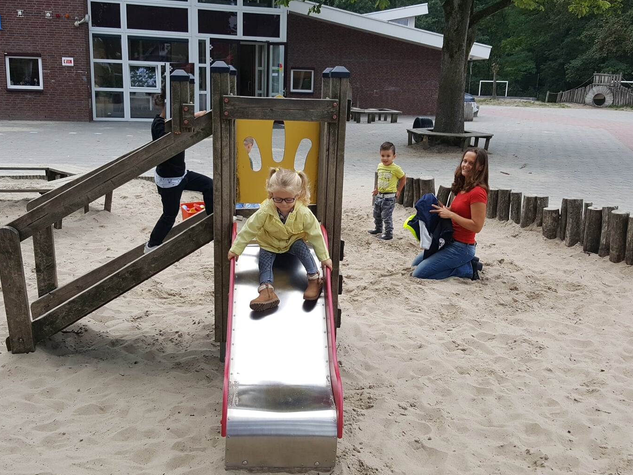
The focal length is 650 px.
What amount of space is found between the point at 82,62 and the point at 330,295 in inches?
791

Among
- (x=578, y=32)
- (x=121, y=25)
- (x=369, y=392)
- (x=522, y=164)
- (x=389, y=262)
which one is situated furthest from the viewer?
(x=578, y=32)

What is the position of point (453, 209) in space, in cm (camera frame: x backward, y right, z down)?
(-613, 130, -26)

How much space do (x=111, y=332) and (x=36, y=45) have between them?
62.4ft

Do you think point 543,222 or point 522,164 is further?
point 522,164

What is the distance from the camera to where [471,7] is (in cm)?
1468

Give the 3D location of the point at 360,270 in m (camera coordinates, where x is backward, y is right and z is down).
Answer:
(-6.38, 0.44, 0.32)

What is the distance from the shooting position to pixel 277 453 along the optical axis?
10.3 ft

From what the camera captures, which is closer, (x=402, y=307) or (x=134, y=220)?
(x=402, y=307)

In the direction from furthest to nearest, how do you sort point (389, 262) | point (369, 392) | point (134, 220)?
point (134, 220)
point (389, 262)
point (369, 392)

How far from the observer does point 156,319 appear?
16.8 feet

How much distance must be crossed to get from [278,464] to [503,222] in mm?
5790

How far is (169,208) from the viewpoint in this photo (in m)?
5.83

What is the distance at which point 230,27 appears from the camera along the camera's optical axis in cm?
2252

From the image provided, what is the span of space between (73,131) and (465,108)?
51.6ft

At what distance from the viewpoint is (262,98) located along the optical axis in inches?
148

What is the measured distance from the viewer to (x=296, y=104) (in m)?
3.90

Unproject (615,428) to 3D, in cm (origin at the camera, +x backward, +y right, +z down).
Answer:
(-365, 167, 107)

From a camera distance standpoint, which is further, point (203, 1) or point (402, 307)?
point (203, 1)

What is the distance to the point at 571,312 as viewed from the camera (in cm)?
537

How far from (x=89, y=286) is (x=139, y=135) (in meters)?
13.6

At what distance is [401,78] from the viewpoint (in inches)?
1132

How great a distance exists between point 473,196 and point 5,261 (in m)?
3.88
